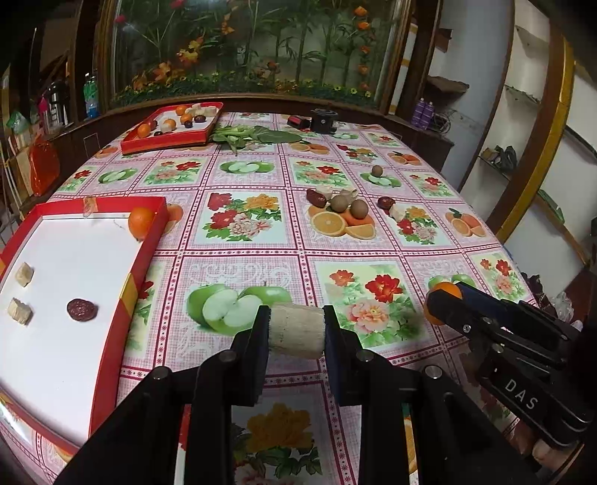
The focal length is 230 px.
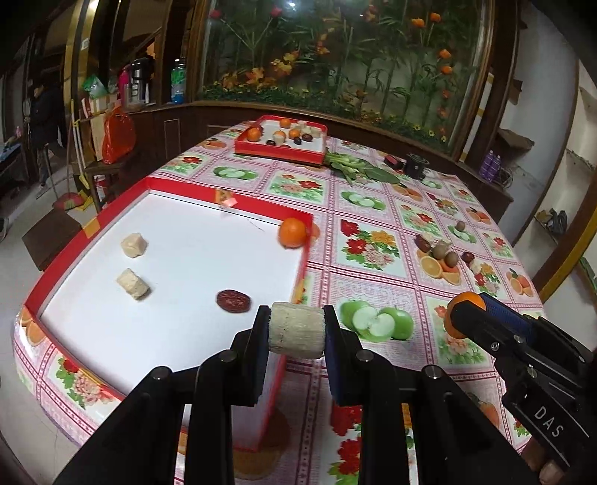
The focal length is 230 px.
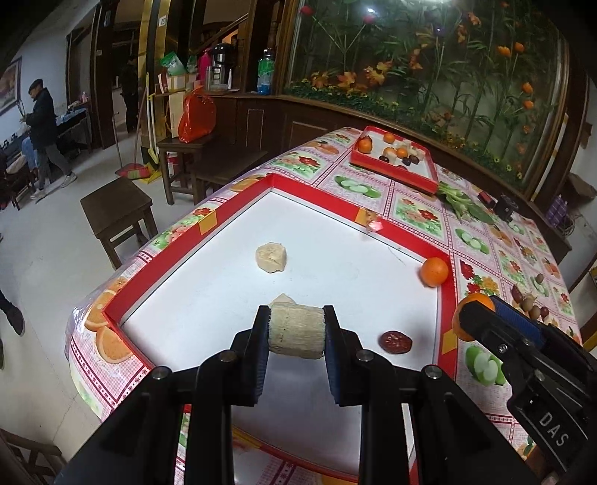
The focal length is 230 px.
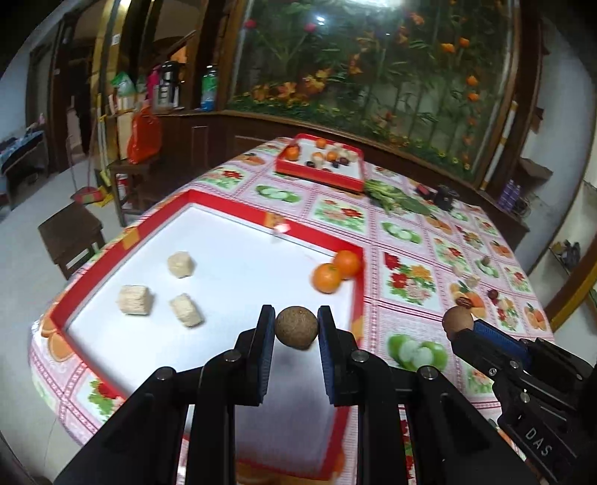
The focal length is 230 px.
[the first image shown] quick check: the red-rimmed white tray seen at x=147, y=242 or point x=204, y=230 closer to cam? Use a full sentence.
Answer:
Of the two, the red-rimmed white tray seen at x=147, y=242 and point x=204, y=230, the one nearest the camera is the red-rimmed white tray seen at x=147, y=242.
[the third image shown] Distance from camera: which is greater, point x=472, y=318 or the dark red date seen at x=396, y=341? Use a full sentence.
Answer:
Between point x=472, y=318 and the dark red date seen at x=396, y=341, the one lying at greater depth is the dark red date seen at x=396, y=341.
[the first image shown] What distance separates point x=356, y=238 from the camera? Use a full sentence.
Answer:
The distance from the camera to point x=356, y=238 is 24.6 cm.
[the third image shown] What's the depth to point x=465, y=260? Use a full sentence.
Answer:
The distance from the camera to point x=465, y=260 is 27.1 cm.
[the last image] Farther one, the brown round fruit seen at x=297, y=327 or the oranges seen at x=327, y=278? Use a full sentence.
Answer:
Comparing the oranges seen at x=327, y=278 and the brown round fruit seen at x=297, y=327, the more distant object is the oranges.
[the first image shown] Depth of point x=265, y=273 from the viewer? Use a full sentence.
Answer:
The image puts point x=265, y=273 at a depth of 19.3 cm.
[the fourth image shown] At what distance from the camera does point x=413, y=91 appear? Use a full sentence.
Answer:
The depth of point x=413, y=91 is 94.4 cm.
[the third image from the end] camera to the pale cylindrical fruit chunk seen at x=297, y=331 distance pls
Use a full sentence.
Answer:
The pale cylindrical fruit chunk seen at x=297, y=331 has a depth from the camera of 10.5 cm.
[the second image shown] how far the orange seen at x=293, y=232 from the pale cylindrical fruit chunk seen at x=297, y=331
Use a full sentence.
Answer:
As the crow flies, the orange seen at x=293, y=232 to the pale cylindrical fruit chunk seen at x=297, y=331 is 14.6 cm.
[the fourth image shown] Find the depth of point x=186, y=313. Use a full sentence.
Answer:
In camera coordinates, point x=186, y=313 has a depth of 15.4 cm.
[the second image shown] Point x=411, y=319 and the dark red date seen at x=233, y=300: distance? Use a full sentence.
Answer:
Between point x=411, y=319 and the dark red date seen at x=233, y=300, the distance is 17.6 cm.
